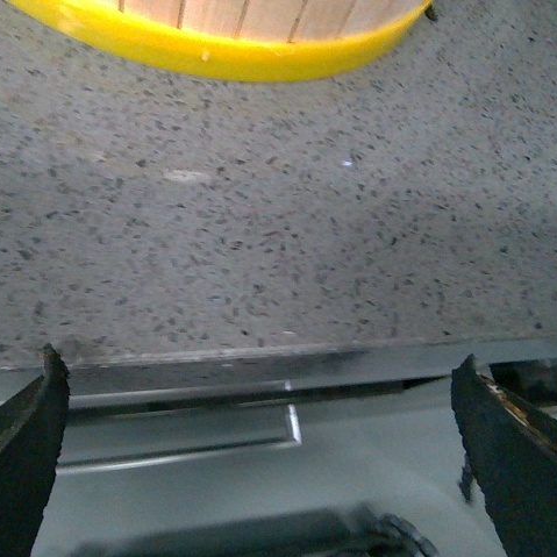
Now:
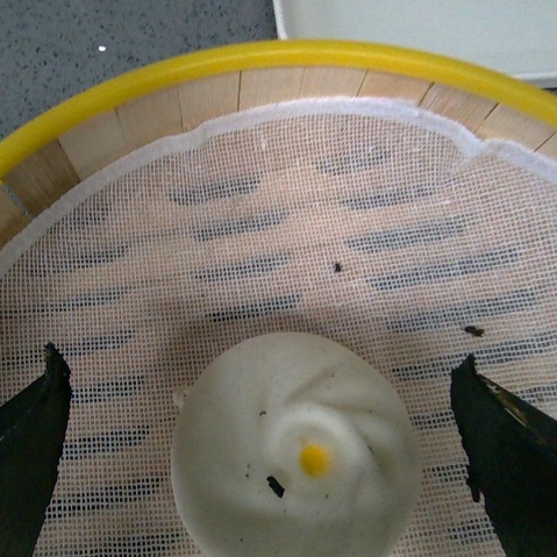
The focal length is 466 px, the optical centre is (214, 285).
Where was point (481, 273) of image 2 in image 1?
out of view
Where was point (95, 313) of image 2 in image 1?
out of view
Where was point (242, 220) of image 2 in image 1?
out of view
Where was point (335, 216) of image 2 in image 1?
out of view
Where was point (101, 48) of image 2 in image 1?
out of view
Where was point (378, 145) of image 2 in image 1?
out of view
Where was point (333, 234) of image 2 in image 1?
out of view
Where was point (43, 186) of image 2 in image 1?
out of view
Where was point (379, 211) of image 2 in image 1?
out of view
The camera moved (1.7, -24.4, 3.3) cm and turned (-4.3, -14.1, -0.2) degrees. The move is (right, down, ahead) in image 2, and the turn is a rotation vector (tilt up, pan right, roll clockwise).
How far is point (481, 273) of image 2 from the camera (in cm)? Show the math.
Same point in image 1: out of view, so can't triangulate
Depth ≈ 14.0 cm
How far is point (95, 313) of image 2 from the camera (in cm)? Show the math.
Same point in image 1: out of view, so can't triangulate
Depth ≈ 13.7 cm
